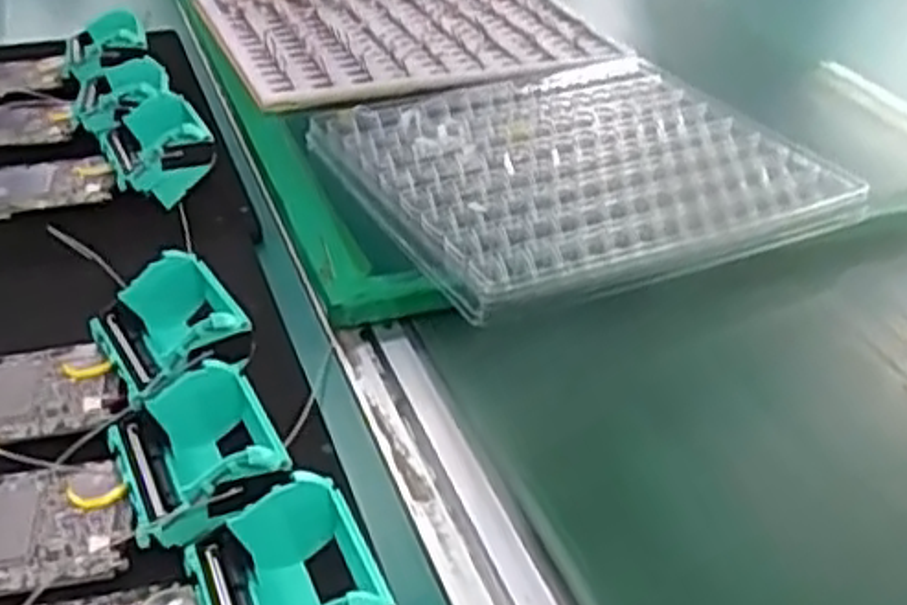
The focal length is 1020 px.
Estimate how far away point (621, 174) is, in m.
0.659
